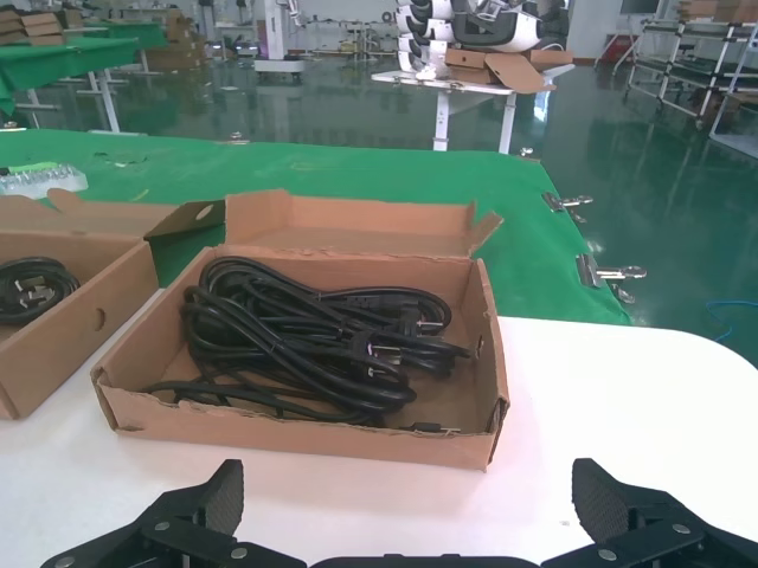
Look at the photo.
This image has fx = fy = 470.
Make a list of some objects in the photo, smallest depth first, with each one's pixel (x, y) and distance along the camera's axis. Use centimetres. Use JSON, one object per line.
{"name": "brown cardboard box", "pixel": [456, 421], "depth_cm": 30.7}
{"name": "white table", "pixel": [673, 412], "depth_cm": 31.5}
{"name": "black power cable", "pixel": [255, 333], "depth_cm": 33.1}
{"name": "black power cable", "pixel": [30, 286], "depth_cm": 39.0}
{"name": "brown cardboard box", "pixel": [103, 245], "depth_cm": 43.1}
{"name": "metal clamp", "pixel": [592, 276], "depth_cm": 48.4}
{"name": "green tablecloth", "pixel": [531, 259], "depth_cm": 51.9}
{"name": "metal clamp", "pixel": [558, 205], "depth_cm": 65.1}
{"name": "brown cardboard box", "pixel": [520, 72], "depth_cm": 160.7}
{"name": "white table", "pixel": [447, 107], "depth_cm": 162.9}
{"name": "green tablecloth", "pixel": [23, 66], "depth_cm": 230.5}
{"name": "brown cardboard box", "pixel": [39, 40], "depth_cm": 261.5}
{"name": "brown cardboard box", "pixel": [44, 18], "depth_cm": 261.7}
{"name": "brown cardboard box", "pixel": [53, 28], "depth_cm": 267.0}
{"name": "metal shelf rack", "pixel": [670, 72], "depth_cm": 387.5}

